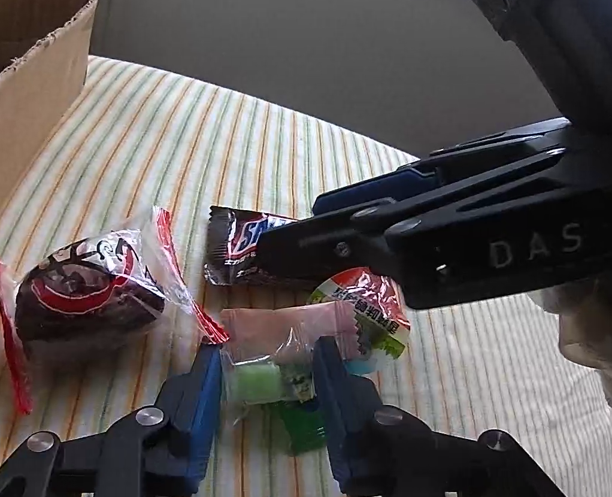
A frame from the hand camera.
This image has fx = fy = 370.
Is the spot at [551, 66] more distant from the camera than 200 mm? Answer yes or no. no
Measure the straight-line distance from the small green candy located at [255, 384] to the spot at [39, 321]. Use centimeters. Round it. About 7 cm, straight-line.
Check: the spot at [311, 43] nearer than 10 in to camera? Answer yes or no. no
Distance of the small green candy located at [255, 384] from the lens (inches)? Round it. Close to 4 in.
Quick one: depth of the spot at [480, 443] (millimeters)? Somewhere near 69 mm.
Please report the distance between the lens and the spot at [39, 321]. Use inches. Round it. 3 in.
